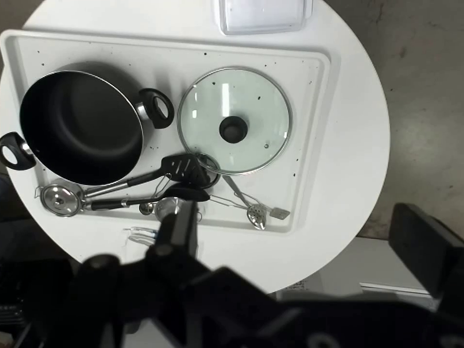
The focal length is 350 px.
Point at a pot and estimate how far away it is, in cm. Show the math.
Position in the image: (86, 112)
Opposite edges: (61, 177), (116, 69)
Span in pixels = √((116 - 61)² + (177 - 69)²) = 121 px
Real span ≈ 26.0 cm
Depth = focal length · real span / span in pixels = 350 · 26.0 / 121 = 75.2 cm
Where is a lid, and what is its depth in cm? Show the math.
Position in the image: (235, 112)
Opposite edges: (194, 83), (275, 157)
Span in pixels = √((275 - 194)² + (157 - 83)²) = 110 px
Real span ≈ 24.0 cm
Depth = focal length · real span / span in pixels = 350 · 24.0 / 110 = 76.4 cm
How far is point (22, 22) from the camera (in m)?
1.353
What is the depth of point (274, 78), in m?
0.716
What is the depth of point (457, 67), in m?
1.384
